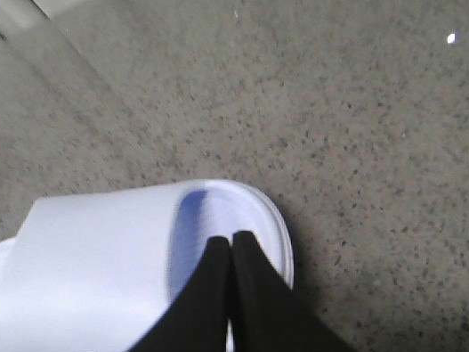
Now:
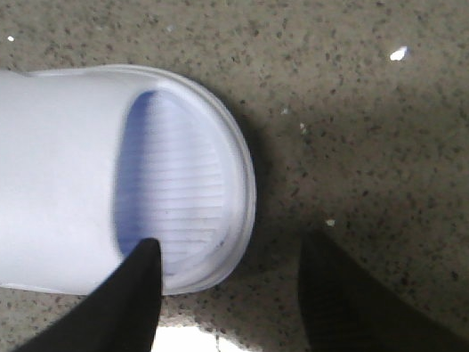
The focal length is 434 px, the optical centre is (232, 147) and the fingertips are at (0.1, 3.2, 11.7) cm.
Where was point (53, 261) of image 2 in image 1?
[116, 324]
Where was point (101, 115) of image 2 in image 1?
[158, 207]
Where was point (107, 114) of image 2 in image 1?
[163, 206]
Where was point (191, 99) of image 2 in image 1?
[232, 188]
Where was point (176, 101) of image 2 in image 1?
[223, 195]
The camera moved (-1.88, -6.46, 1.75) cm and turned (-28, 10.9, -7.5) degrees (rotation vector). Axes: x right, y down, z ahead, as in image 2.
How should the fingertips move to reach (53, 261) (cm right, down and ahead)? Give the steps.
Match in image 1: (116, 324)
Lens distortion: small
With the camera's turn undone = (116, 324) rotated by (28, -10.9, 7.5) degrees = (23, 85)
Shift in y = 85 - 261 = -176 px
Pixels from centre = 85 - 147 = -62 px
Depth = (focal length * move down - pixels from centre * move ahead) / shift = (434 * (-6.46) - (-62) * 1.75) / (-176) = (-2803.64 - (-108.5)) / (-176) = -2695.14 / (-176) = 15.3 cm
Right of the camera = (x - centre x) * depth / focal length = (53 - 232) * 15.3 / 434 = -6.3 cm
Down from the camera = (y - centre y) * depth / focal length = (261 - 147) * 15.3 / 434 = 4.0 cm
Offset = (right, down, depth) - fingertips = (-6.3, 4.0, 15.3) - (0.1, 3.2, 11.7) = (-6.4, 0.8, 3.6) cm
Is that point where the fingertips would close? no
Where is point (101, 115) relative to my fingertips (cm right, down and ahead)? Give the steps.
Match in image 1: (158, 207)
Lens distortion: small
With the camera's turn undone = (158, 207) rotated by (28, -10.9, 7.5) degrees = (67, -33)
Shift in y = -33 - 115 = -148 px
Pixels from centre = -33 - 147 = -180 px
Depth = (focal length * move down - pixels from centre * move ahead) / shift = (434 * (-6.46) - (-180) * 1.75) / (-148) = (-2803.64 - (-315)) / (-148) = -2488.64 / (-148) = 16.8 cm
Right of the camera = (x - centre x) * depth / focal length = (101 - 232) * 16.8 / 434 = -5.1 cm
Down from the camera = (y - centre y) * depth / focal length = (115 - 147) * 16.8 / 434 = -1.2 cm
Offset = (right, down, depth) - fingertips = (-5.1, -1.2, 16.8) - (0.1, 3.2, 11.7) = (-5.2, -4.4, 5.1) cm
Is that point where the fingertips would close? no
